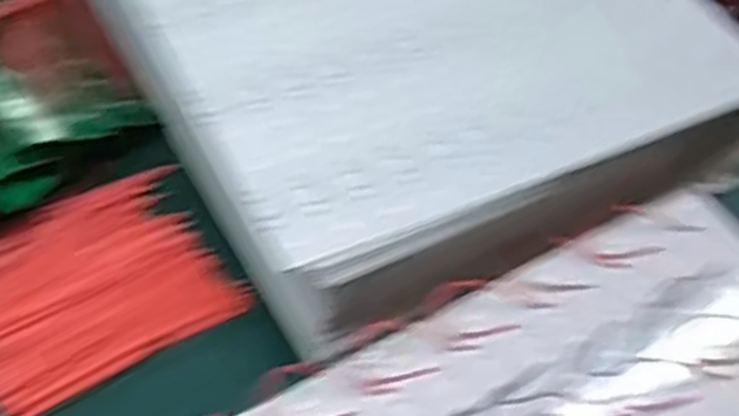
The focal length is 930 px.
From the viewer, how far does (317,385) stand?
16.34 inches

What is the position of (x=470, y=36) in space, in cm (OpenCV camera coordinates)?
(5.4, -9.1, 49.9)

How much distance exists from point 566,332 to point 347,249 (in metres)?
0.12

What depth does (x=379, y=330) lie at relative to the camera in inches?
16.81

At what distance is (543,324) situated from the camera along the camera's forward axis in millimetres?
447

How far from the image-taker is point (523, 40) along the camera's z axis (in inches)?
19.63

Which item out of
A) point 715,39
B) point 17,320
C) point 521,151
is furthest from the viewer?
point 715,39

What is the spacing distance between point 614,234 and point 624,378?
0.287ft

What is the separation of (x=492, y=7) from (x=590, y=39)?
0.06m

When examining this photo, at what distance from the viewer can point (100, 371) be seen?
1.372 ft

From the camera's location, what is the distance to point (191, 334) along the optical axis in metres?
0.43

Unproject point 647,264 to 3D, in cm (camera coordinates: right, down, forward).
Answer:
(13.9, 2.8, 47.4)

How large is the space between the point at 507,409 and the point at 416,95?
16.0 centimetres

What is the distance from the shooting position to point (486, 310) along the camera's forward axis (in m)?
0.45

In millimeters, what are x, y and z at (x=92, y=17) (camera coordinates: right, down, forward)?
(-166, -114, 547)

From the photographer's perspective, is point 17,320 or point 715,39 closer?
point 17,320

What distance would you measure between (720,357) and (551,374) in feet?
0.27

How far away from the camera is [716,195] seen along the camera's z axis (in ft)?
1.64

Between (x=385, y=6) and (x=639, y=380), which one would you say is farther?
(x=385, y=6)

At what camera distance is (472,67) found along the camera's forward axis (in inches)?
19.09

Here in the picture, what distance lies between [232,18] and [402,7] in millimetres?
93

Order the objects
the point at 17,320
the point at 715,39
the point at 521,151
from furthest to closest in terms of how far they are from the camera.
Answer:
the point at 715,39 → the point at 521,151 → the point at 17,320
